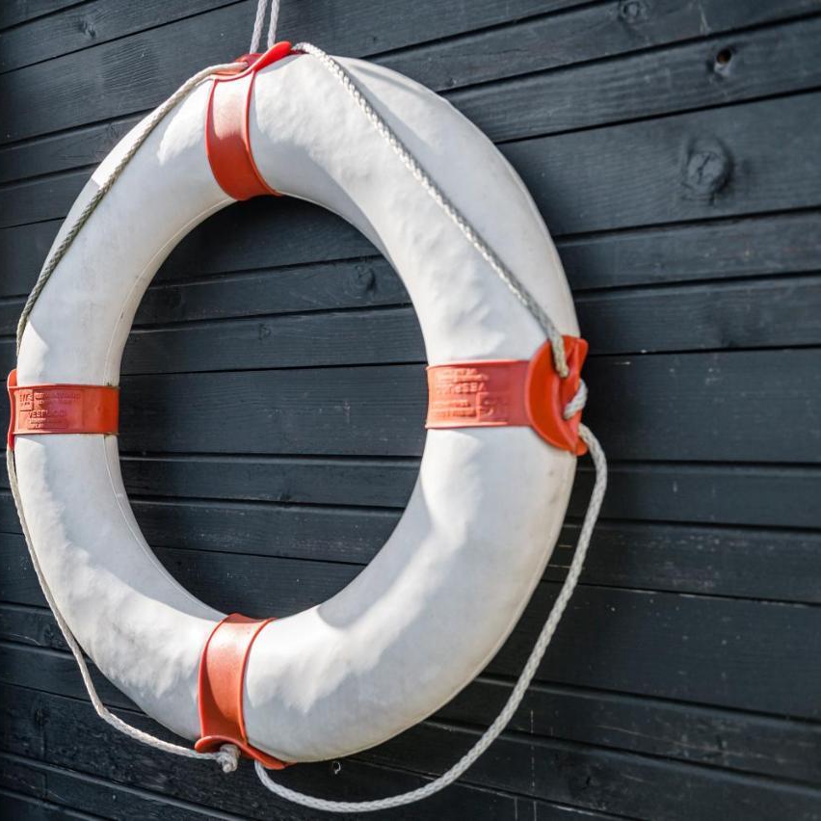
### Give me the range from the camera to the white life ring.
Roughly 5.6 ft.

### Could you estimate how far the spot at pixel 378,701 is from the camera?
Roughly 5.7 ft.

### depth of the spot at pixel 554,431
Roughly 5.5 ft.

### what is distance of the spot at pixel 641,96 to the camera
Roughly 5.7 ft.

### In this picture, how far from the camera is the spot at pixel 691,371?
Roughly 5.6 ft.

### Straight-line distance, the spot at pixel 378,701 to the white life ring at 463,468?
Roughly 0.8 ft.

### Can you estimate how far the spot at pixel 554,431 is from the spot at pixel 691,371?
Roughly 0.5 ft.

